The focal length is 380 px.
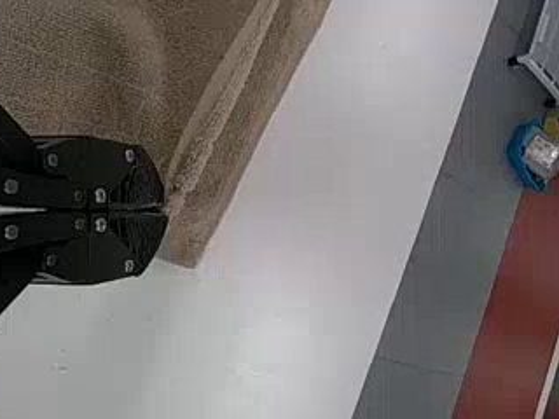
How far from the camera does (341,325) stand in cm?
35.3

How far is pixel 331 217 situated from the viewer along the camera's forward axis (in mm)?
336

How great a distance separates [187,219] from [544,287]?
98.25 inches

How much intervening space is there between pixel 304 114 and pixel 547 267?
240.4 cm

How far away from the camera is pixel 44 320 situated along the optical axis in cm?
23.9

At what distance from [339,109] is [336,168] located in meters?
0.05

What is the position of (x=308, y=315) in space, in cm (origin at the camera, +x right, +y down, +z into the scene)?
(2.6, 9.3, 33.4)

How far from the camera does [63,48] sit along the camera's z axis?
0.717 feet

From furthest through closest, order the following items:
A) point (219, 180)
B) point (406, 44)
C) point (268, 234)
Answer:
1. point (406, 44)
2. point (268, 234)
3. point (219, 180)

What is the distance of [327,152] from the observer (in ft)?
1.07

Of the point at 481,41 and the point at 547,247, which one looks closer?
the point at 481,41

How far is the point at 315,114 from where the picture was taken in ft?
1.04

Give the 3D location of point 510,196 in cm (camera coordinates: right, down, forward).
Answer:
(116.9, -6.6, 186.0)

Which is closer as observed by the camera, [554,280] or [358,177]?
[358,177]

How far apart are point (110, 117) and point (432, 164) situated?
0.30 m

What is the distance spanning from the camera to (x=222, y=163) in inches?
10.59

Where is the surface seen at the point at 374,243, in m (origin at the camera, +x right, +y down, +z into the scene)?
(0.092, 0.033, 0.362)

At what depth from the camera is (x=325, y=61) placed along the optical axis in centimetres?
31.7

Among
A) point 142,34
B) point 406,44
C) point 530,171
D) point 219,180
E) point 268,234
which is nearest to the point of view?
point 142,34

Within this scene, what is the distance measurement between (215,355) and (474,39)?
1.344ft

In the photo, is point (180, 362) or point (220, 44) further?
point (180, 362)

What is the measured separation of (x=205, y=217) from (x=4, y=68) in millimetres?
140

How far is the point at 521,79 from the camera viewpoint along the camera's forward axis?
1803 millimetres
